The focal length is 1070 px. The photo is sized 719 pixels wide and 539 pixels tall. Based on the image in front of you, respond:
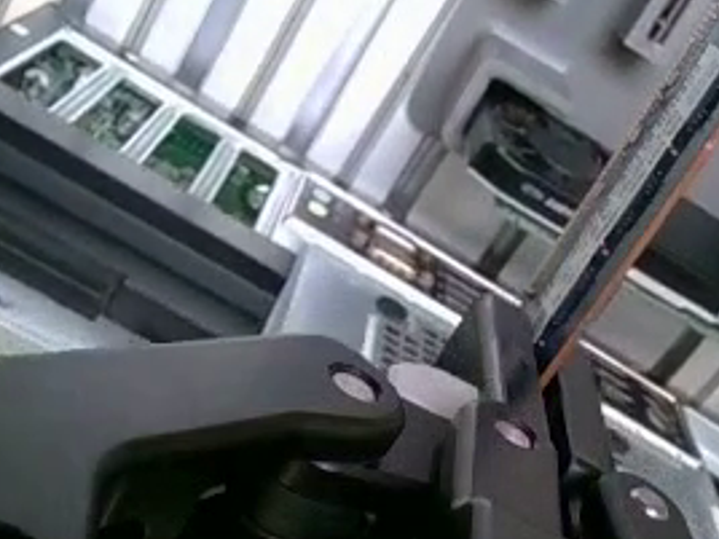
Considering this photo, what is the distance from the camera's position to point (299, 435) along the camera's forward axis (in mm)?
99

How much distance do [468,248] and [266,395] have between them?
278 millimetres

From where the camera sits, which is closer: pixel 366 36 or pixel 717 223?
pixel 717 223

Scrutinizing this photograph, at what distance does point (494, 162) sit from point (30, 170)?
118mm

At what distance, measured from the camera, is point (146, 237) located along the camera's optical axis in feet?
0.770

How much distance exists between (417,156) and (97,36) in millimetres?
107

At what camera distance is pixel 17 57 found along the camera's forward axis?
30.5 cm

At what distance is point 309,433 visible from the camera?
10.0cm

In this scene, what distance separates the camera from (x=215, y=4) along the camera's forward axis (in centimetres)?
35.0

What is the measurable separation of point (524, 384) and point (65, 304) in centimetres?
12.0

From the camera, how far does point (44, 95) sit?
0.985 feet

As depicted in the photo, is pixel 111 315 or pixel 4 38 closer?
pixel 111 315

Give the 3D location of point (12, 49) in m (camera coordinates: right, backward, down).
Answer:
(-0.093, -0.306, -0.058)

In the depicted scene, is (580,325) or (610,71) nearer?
(580,325)

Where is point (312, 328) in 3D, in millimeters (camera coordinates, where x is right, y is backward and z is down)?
(-11, -274, 16)

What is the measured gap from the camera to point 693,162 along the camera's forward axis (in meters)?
0.128

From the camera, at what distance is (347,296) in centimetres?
30.2

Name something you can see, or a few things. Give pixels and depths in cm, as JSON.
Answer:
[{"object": "ram", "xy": [647, 170], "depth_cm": 13.3}]
